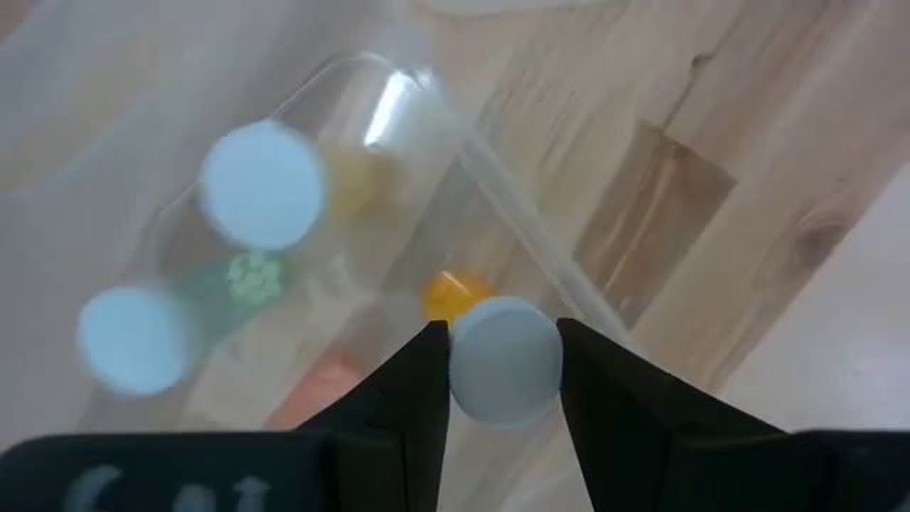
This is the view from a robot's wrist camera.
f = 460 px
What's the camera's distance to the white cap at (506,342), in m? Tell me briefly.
The distance from the camera to the white cap at (506,342) is 0.089 m.

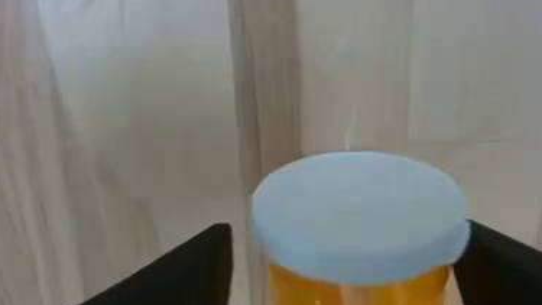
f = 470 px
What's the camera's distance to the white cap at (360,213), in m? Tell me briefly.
The distance from the camera to the white cap at (360,213) is 0.085 m.

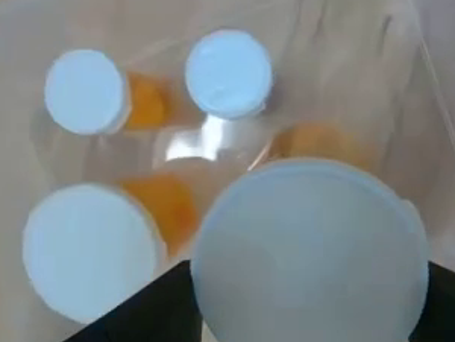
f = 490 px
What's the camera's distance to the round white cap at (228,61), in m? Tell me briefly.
The distance from the camera to the round white cap at (228,61) is 0.142 m.

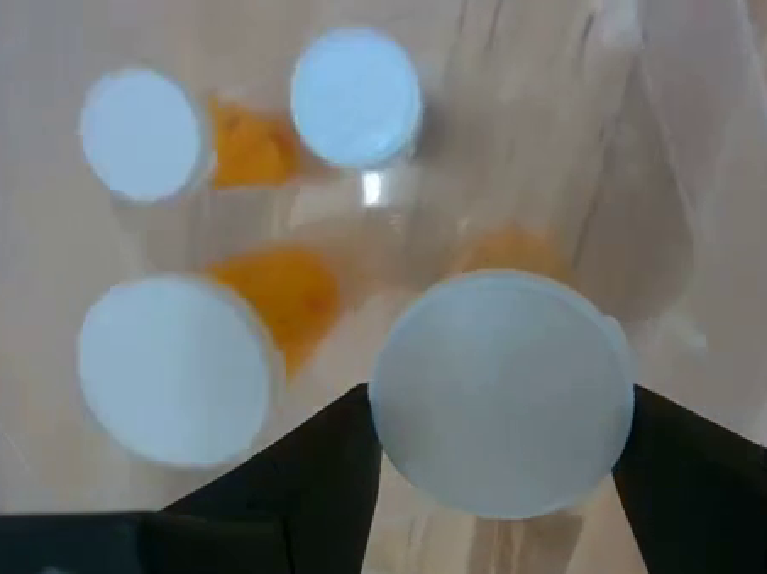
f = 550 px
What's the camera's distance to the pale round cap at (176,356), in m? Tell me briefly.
The distance from the camera to the pale round cap at (176,356) is 0.111 m.

